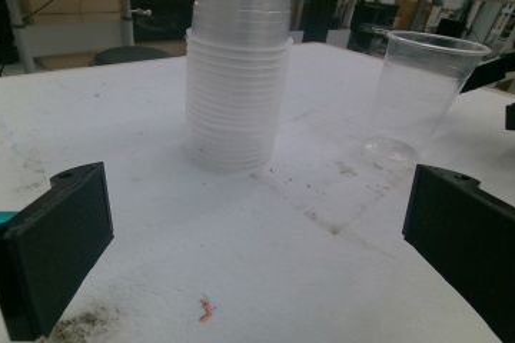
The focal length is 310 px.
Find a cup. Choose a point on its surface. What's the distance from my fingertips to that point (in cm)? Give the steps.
Where the fingertips would meet: pixel (255, 192), depth ≈ 11.4 cm
Cup: pixel (432, 60), depth ≈ 21.9 cm
Ahead = object depth - fingertip depth = 21.9 - 11.4 = 10.5 cm
Right of the fingertips ≈ 13.5 cm
Down from the fingertips ≈ -8.6 cm
Distance = √(ahead² + right² + down²) = √(10.5² + 13.5² + (-8.6)²) = 19.1 cm
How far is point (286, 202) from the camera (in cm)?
20.7
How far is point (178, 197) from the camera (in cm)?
20.1
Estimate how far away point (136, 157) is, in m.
0.235
